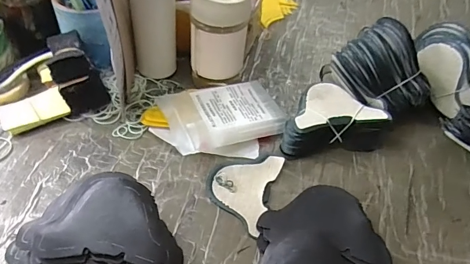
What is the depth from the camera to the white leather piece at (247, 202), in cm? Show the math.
Edges: (281, 156), (253, 237)
Physical size across the line of sight: about 11.1 cm
Apparent size = sqrt((281 - 253)^2 + (237 - 156)^2) = 86 px
Focal length: about 370 px
Distance = focal length * physical size / apparent size = 370 * 11.1 / 86 = 47.8 cm
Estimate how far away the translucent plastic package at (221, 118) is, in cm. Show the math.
Edges: (168, 130), (285, 113)
Physical size across the line of sight: about 17.1 cm
Apparent size = sqrt((285 - 168)^2 + (130 - 113)^2) = 118 px
Distance = focal length * physical size / apparent size = 370 * 17.1 / 118 = 53.6 cm
